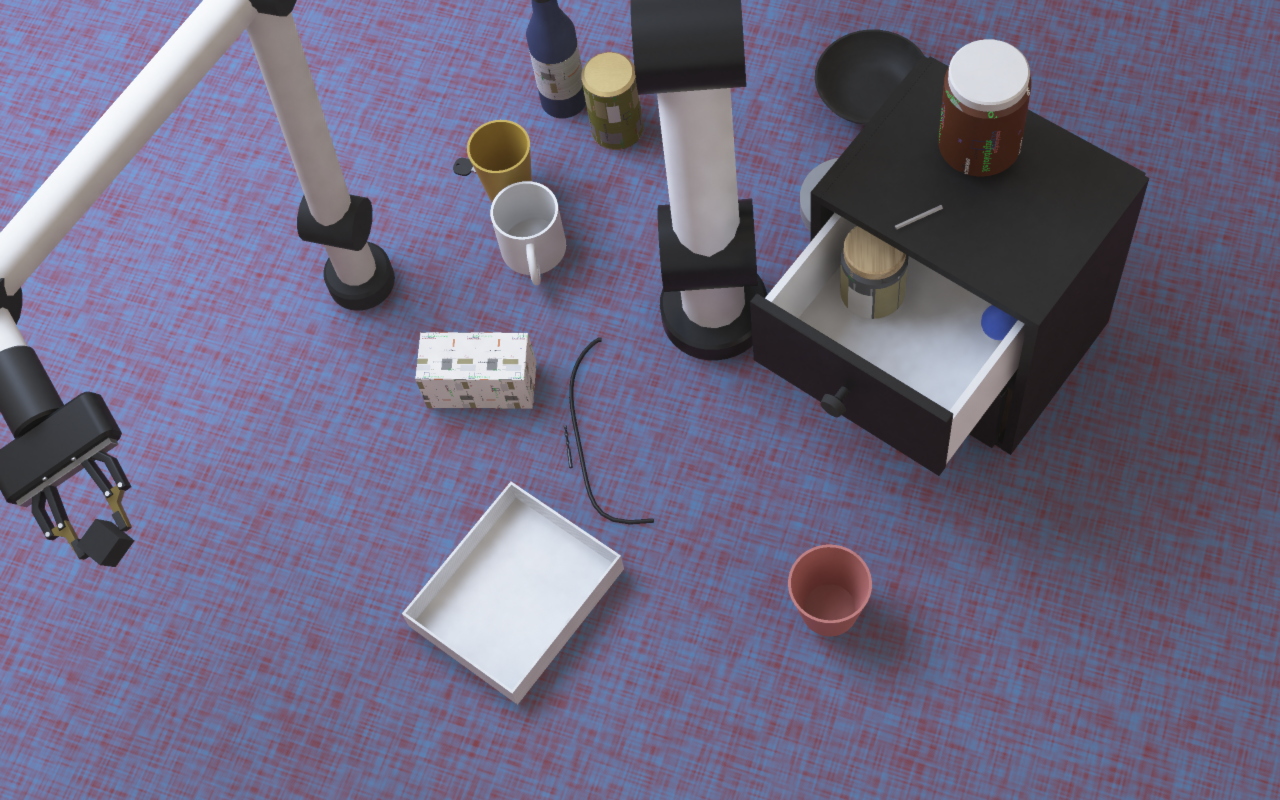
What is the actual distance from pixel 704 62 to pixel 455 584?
68.2 centimetres

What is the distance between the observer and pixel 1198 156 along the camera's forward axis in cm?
232.0

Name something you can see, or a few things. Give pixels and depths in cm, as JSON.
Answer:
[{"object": "tray", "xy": [514, 592], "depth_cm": 214.0}]

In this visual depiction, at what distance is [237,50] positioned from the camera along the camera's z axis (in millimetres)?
2513

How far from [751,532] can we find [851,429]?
17.1 cm

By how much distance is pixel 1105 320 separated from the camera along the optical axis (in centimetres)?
220.7

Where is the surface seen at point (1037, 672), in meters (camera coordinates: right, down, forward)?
(0.427, 0.293, 2.052)

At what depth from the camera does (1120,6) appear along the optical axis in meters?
2.428

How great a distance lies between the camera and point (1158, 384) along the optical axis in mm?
2190

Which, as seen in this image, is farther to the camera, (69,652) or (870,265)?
(69,652)

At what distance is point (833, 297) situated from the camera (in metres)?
2.090

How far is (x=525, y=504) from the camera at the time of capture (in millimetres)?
2186

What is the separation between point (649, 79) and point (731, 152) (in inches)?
7.01

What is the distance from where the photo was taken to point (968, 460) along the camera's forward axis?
2168mm

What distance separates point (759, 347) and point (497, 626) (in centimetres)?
43.0

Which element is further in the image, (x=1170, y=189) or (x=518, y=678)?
(x=1170, y=189)

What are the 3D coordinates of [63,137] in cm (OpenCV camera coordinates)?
(-74.7, -34.0, 247.4)

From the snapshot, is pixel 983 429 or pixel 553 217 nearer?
pixel 983 429
